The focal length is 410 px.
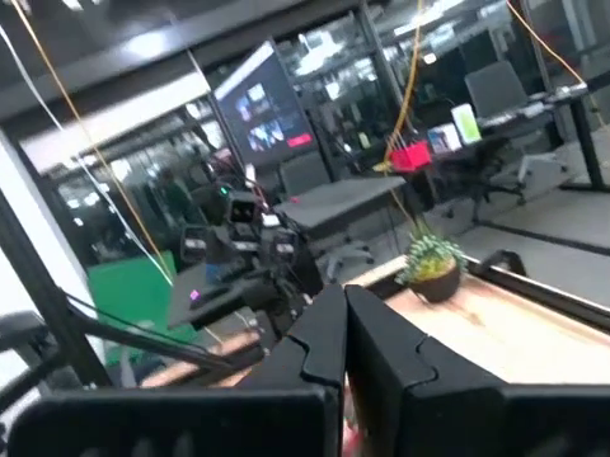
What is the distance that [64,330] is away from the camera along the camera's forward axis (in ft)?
2.440

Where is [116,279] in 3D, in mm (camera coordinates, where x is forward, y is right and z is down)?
(3438, -1572, 429)

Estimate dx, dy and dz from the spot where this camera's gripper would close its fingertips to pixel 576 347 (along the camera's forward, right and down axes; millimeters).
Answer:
(389, 322, 128)

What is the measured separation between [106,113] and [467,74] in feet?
11.576

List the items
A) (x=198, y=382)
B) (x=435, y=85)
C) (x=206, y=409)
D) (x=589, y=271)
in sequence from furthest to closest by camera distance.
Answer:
(x=435, y=85), (x=589, y=271), (x=198, y=382), (x=206, y=409)

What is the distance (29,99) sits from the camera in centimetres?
362.1

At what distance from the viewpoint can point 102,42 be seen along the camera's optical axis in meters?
3.637

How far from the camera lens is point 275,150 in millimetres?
1356

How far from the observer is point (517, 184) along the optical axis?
3614 mm

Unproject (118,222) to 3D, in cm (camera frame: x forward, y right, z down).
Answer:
(391.8, -176.6, -5.5)

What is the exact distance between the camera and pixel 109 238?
3.936m

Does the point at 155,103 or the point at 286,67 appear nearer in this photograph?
the point at 286,67

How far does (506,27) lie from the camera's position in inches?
162.74

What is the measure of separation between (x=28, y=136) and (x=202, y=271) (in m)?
3.311

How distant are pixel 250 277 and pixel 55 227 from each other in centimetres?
371.4

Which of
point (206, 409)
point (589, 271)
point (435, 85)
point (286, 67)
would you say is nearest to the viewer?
point (206, 409)

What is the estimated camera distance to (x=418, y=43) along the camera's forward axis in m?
4.047

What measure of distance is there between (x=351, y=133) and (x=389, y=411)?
4175mm

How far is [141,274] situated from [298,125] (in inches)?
106.40

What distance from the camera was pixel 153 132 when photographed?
384.2 centimetres

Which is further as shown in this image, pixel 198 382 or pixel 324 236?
pixel 324 236

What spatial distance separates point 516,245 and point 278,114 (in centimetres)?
221.3

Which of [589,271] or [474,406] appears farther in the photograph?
[589,271]

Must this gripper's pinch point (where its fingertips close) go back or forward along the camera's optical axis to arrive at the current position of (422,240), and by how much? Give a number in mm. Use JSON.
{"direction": "forward", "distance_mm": 643}

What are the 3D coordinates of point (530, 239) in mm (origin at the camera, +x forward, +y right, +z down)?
(2789, 1549, 74)

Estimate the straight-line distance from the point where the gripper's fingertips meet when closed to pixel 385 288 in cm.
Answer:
78.1

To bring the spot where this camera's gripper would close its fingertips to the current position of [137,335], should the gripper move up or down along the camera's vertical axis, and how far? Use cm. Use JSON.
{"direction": "down", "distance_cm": 18.4}
